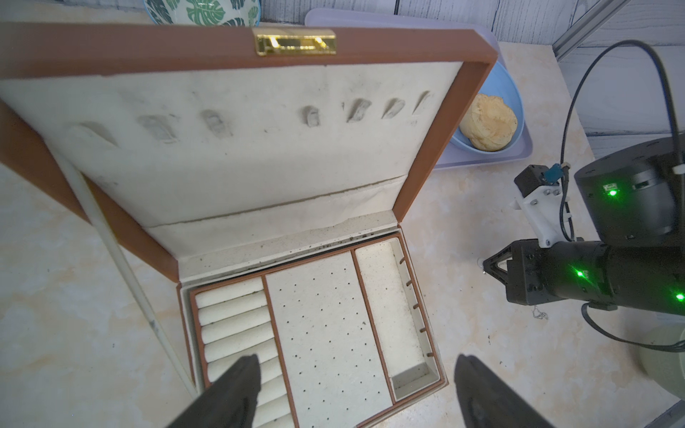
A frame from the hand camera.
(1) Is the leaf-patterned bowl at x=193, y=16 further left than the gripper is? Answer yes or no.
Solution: yes
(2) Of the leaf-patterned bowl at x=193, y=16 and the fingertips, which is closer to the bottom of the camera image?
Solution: the fingertips
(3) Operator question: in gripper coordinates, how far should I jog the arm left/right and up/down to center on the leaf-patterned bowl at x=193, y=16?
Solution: 20.2 cm left, 17.5 cm up
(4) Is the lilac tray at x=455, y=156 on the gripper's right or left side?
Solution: right
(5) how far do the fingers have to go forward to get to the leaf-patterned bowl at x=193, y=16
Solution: 32.9 cm
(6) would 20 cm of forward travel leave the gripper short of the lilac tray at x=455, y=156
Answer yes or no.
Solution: yes
